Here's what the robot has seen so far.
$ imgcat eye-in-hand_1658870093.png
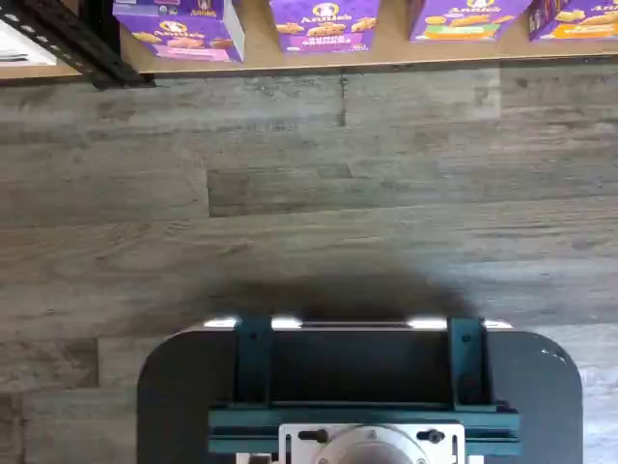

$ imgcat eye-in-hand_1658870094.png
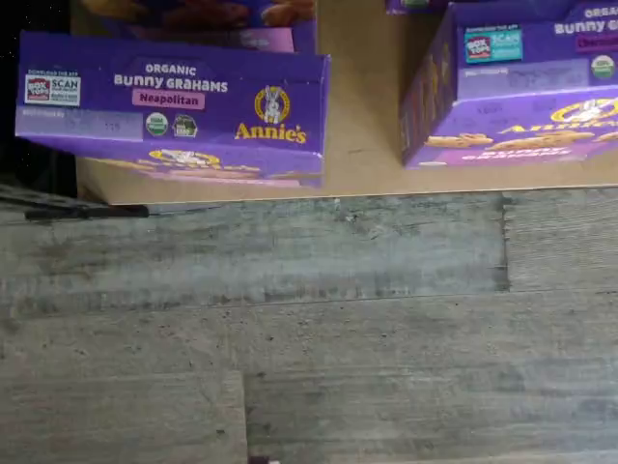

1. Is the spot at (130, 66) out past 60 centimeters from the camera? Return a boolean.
False
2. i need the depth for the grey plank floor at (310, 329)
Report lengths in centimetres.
52.3 centimeters.
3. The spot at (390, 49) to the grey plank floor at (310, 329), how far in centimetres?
24.6 centimeters.
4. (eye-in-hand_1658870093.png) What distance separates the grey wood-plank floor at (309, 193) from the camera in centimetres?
99.2 centimeters.
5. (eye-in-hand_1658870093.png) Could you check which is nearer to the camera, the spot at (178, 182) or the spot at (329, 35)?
The spot at (329, 35).
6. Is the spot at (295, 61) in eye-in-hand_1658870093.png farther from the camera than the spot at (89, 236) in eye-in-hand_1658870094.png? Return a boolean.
True
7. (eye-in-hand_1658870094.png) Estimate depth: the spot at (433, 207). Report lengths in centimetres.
52.5 centimeters.
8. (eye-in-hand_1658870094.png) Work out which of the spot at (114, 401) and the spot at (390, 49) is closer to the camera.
The spot at (390, 49).
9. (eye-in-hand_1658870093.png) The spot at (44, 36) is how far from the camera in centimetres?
73.9 centimeters.
